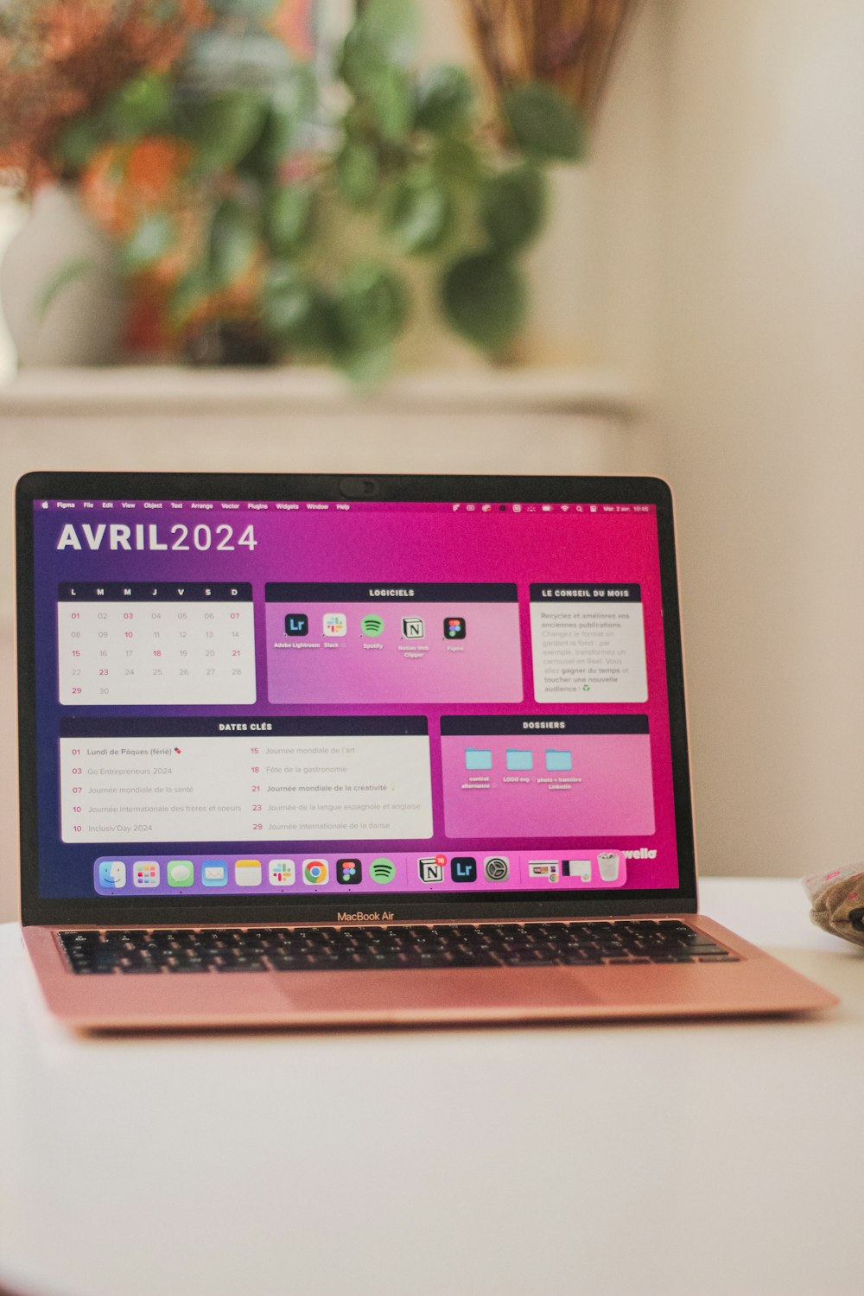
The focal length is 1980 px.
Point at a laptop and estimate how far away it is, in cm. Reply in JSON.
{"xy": [360, 752], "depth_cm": 86.8}
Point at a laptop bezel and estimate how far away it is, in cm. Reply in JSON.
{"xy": [337, 492], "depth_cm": 90.0}
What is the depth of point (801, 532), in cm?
133.9
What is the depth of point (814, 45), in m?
1.317
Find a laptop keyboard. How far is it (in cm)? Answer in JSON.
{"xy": [391, 950], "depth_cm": 80.0}
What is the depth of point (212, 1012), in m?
0.724
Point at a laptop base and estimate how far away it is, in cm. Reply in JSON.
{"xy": [425, 993], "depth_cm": 75.0}
